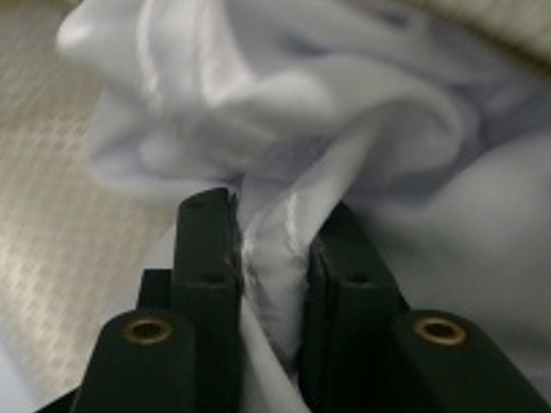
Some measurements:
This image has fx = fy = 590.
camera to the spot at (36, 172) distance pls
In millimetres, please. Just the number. 117
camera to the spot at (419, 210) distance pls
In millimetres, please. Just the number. 95
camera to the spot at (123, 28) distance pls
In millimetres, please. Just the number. 93
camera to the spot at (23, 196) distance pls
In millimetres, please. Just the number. 116
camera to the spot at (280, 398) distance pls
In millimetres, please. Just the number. 75
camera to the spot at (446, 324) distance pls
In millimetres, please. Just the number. 73
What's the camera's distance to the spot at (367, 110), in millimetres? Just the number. 89
